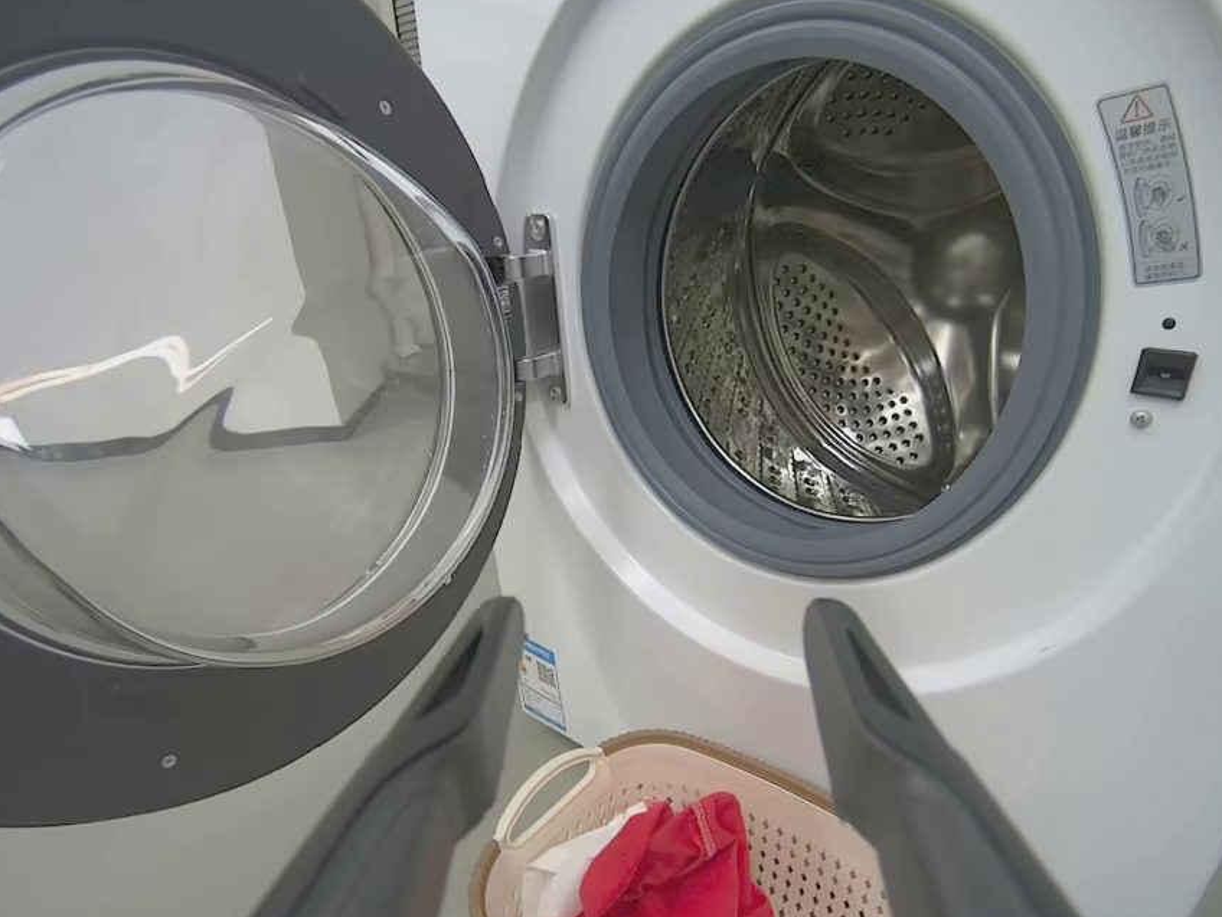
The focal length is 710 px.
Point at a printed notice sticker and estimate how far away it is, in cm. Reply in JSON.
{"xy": [1137, 113], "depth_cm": 28.1}
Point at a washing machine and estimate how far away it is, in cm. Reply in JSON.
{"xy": [920, 304], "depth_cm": 69.6}
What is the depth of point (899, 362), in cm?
73.0
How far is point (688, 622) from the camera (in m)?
0.55
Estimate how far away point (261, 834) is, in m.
0.66
